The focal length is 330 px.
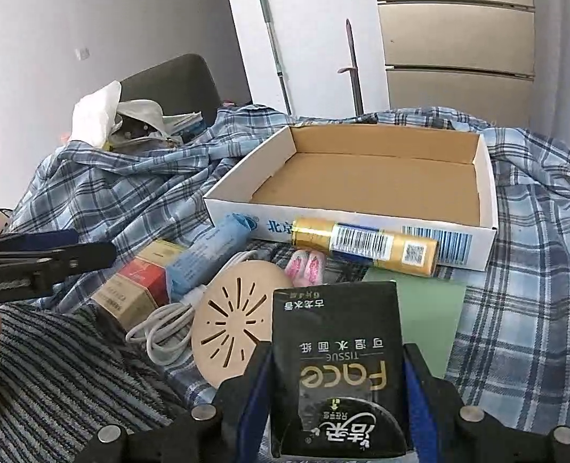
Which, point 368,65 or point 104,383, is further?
point 368,65

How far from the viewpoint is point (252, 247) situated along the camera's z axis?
28.6 centimetres

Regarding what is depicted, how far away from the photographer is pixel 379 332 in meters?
0.11

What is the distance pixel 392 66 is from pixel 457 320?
106.8cm

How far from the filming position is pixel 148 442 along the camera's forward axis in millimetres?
67

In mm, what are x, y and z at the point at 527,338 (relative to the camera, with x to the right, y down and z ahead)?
(149, 64, 154)

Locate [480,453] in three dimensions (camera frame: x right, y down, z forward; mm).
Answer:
(42, 49, 50)

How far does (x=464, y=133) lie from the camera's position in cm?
31.4

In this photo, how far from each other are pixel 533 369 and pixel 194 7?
11.931 feet

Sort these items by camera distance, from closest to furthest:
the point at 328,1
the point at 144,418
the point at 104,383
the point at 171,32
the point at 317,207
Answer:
the point at 144,418, the point at 104,383, the point at 317,207, the point at 328,1, the point at 171,32

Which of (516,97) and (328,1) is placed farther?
(328,1)

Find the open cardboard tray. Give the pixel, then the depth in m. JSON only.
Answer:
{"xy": [487, 188], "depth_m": 0.234}

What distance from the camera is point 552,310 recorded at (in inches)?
6.37

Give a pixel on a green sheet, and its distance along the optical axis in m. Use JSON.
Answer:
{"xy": [428, 305], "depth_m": 0.193}

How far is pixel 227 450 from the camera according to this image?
0.213ft

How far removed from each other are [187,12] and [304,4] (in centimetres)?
190.8

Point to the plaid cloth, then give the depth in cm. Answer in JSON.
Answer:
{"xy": [564, 294], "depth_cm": 16.1}

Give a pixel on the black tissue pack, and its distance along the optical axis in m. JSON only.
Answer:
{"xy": [337, 364], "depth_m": 0.104}

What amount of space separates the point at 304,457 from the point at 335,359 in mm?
36

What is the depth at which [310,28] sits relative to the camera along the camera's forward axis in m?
1.48

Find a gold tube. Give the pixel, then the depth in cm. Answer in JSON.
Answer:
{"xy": [367, 244], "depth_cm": 19.8}

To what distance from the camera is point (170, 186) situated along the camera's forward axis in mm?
434

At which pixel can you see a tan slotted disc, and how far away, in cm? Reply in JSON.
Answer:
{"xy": [233, 321], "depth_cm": 18.9}
